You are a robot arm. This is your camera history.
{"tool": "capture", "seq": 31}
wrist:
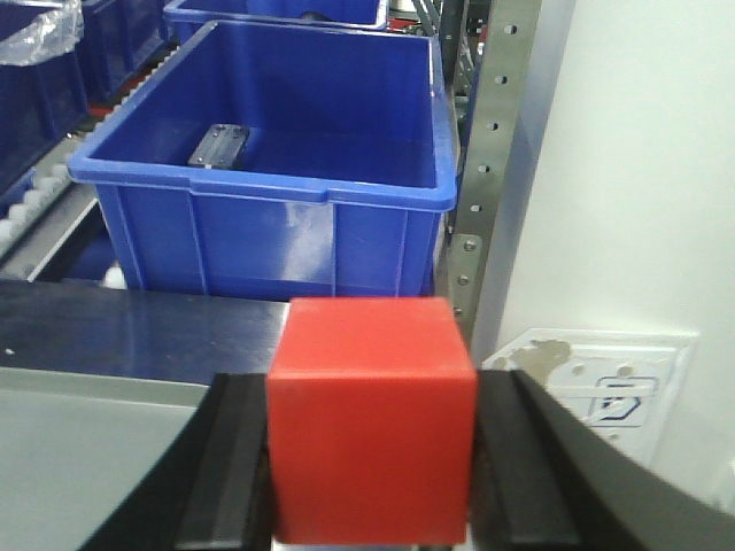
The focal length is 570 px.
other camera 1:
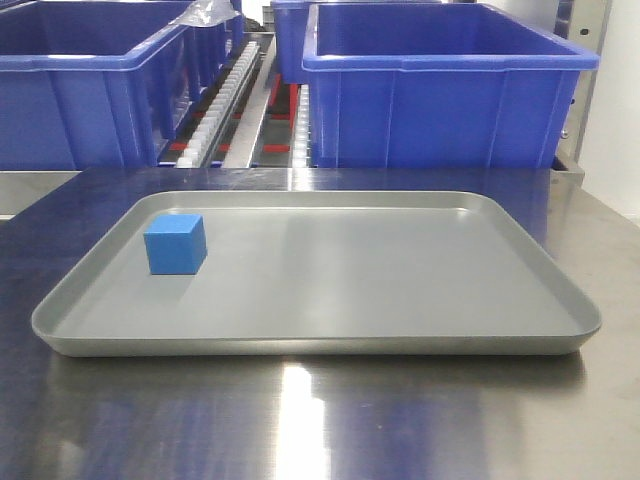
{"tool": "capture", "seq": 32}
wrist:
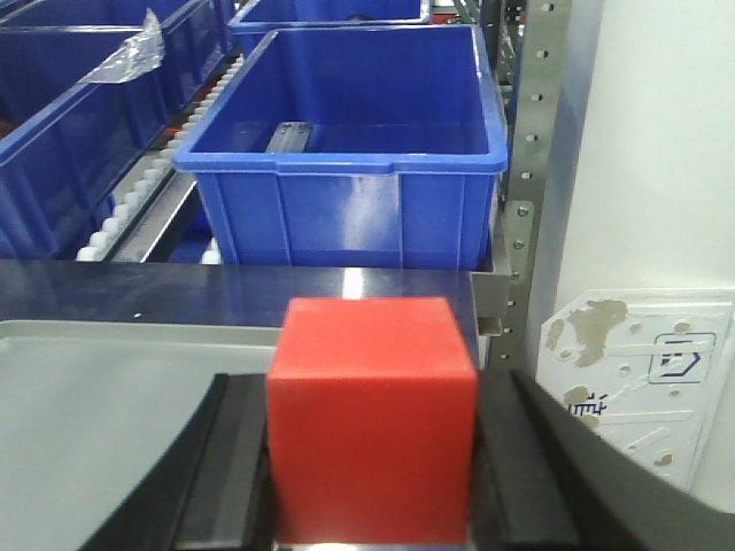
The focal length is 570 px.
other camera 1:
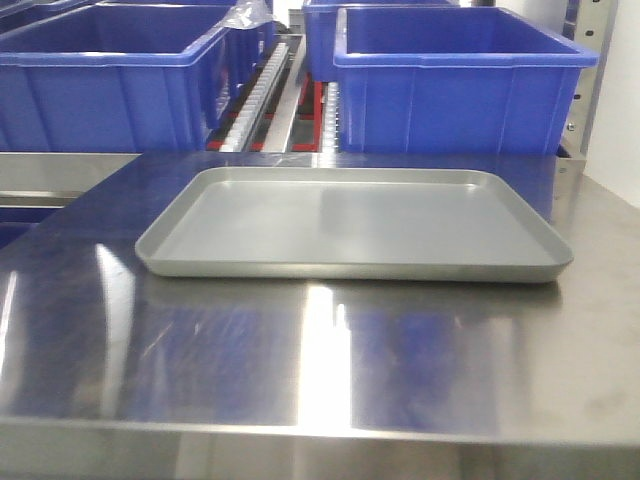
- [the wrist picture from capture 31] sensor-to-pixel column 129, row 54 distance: 1022 mm
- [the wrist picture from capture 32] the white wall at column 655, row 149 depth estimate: 739 mm
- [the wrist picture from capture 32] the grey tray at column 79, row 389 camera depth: 475 mm
